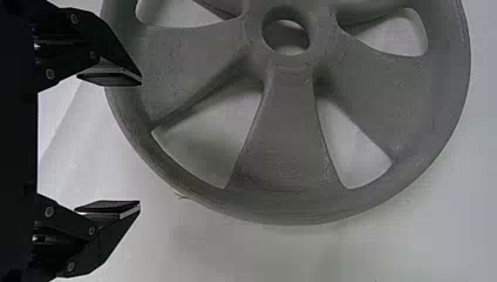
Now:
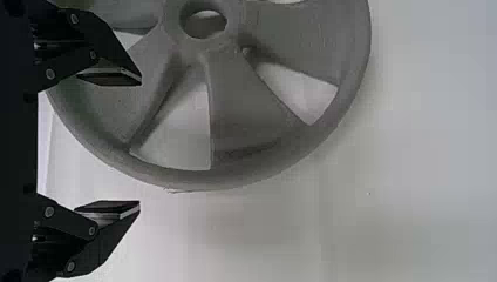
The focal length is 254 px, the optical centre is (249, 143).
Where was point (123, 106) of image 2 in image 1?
[168, 82]
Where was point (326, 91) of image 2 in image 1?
[378, 160]
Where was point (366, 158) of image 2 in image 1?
[385, 246]
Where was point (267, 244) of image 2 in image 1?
out of view
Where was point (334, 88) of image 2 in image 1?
[388, 163]
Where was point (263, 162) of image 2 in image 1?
[282, 209]
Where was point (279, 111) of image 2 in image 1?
[321, 160]
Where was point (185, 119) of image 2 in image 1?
[222, 121]
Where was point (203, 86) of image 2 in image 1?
[254, 96]
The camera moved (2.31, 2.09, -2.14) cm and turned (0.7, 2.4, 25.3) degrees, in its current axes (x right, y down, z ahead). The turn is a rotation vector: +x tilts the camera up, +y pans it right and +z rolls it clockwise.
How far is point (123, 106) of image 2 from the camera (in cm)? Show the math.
Same point in image 1: (168, 82)
Lens distortion: small
Without the rotation = (168, 82) rotated by (-0.7, -2.4, -25.3) degrees = (139, 128)
Shift in y = 128 - 106 = 22 px
Pixels from centre = 128 - 143 = -15 px
Depth = (focal length × move down - pixels from centre × move ahead) / shift = (254 × 2.09 - (-15) × (-2.14)) / 22 = (530.86 - 32.1) / 22 = 498.76 / 22 = 22.7 cm
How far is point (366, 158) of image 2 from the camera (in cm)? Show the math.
Same point in image 1: (385, 246)
Lens distortion: small
Without the rotation = (385, 246) rotated by (-0.7, -2.4, -25.3) degrees = (403, 183)
Shift in x = 403 - 366 = 37 px
Pixels from centre = 403 - 249 = 154 px
Depth = (focal length × move right - pixels from centre × move ahead) / shift = (254 × 2.31 - 154 × (-2.14)) / 37 = (586.74 - (-329.56)) / 37 = 916.3 / 37 = 24.8 cm
